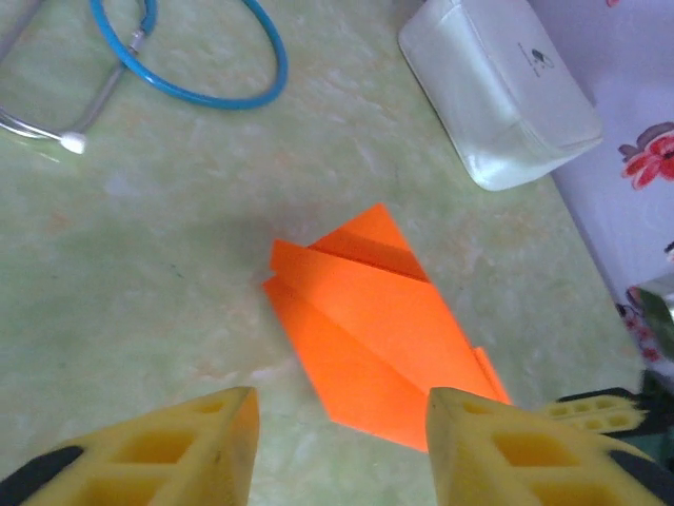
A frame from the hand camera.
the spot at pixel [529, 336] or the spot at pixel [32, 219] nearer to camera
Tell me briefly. The spot at pixel [32, 219].
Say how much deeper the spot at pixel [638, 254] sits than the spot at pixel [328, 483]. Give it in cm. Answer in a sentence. The spot at pixel [638, 254] sits 36.3 centimeters further back.
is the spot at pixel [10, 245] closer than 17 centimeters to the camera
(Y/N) N
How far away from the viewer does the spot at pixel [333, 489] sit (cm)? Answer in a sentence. The spot at pixel [333, 489] sits about 26.6 centimeters away.
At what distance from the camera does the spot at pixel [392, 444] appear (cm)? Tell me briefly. Around 30.4 centimeters.
